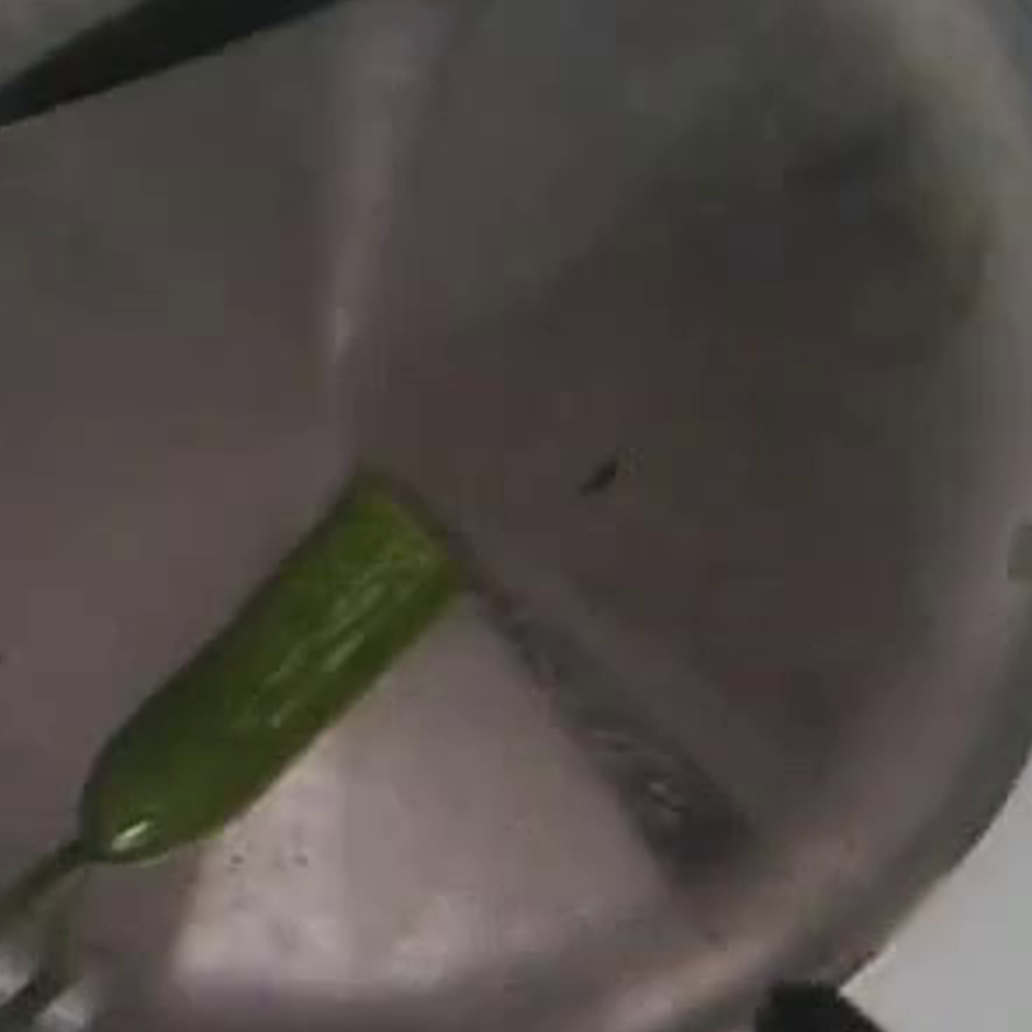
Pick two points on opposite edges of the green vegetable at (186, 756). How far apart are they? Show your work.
True span ≈ 2.7 cm
Opposite edges: (137, 709), (243, 810)
Apparent span = √((243 - 137)² + (810 - 709)²) = 146 px
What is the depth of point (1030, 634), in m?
0.276
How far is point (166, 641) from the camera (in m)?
0.306
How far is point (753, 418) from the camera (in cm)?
28.9
